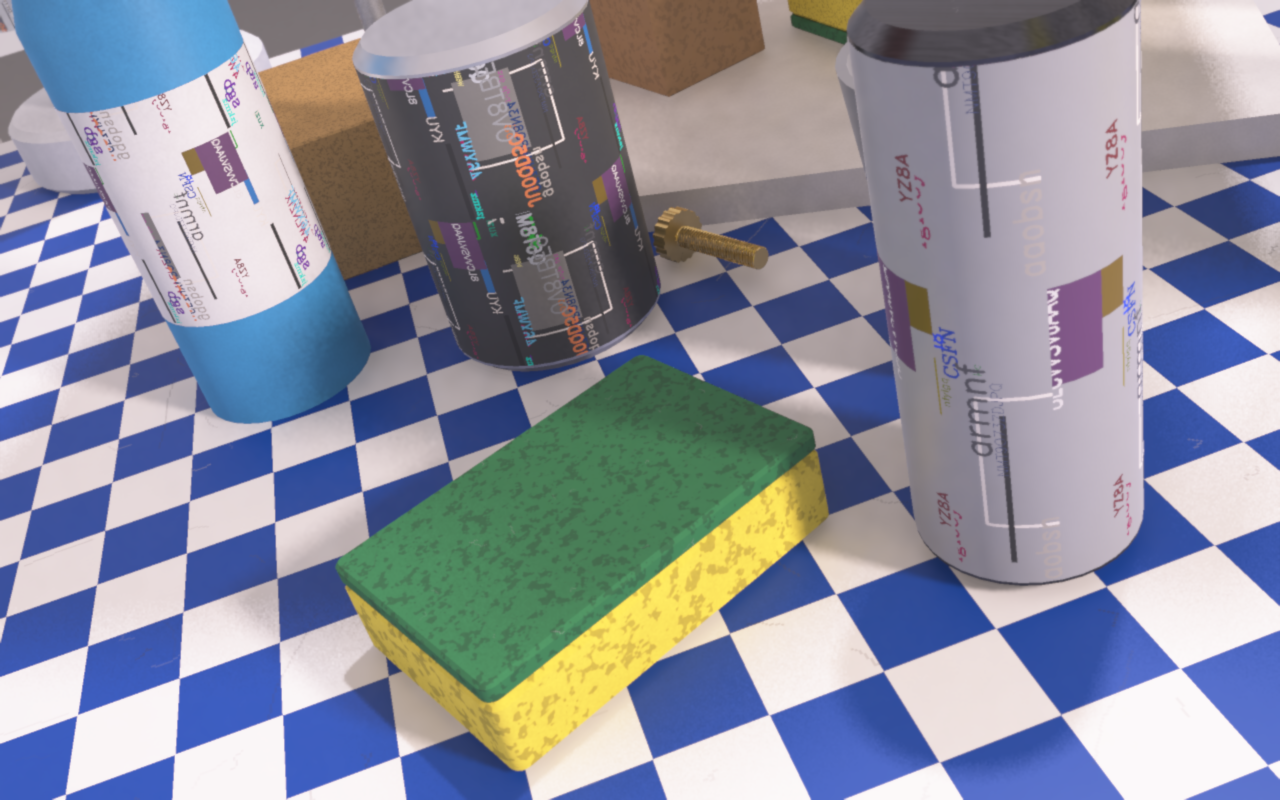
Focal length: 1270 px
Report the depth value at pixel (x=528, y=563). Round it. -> 29 cm.
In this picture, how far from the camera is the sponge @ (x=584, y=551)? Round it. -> 29 cm.
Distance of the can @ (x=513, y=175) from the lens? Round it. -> 37 cm.
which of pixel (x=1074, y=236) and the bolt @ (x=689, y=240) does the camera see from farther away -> The bolt @ (x=689, y=240).
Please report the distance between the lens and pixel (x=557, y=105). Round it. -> 37 cm.
